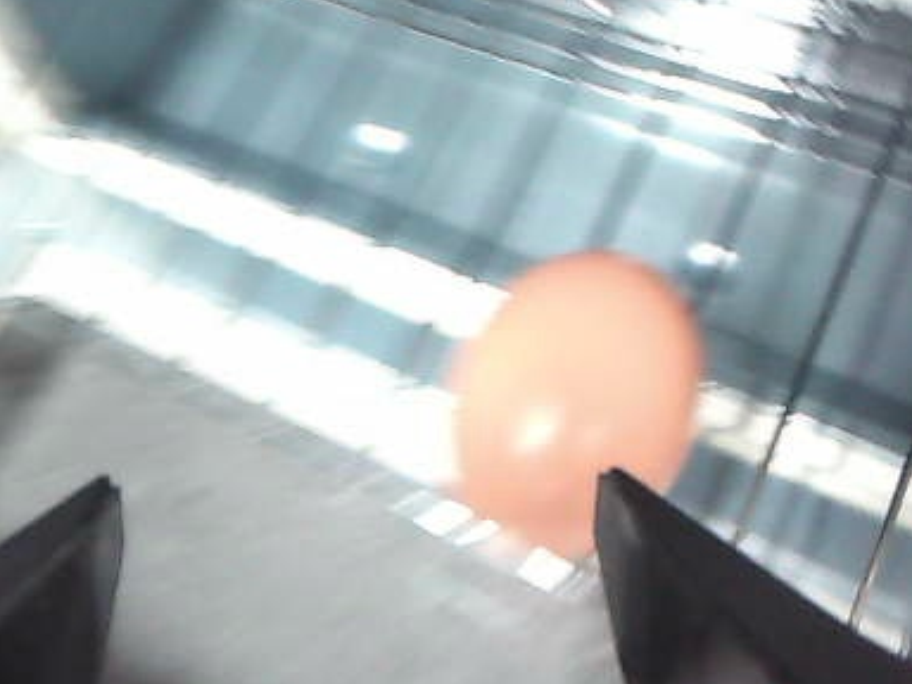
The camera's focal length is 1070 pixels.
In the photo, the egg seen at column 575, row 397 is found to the right of the gripper.
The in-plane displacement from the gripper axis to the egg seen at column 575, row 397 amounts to 40 mm right and 26 mm down.
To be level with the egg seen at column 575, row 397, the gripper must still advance 72 mm.
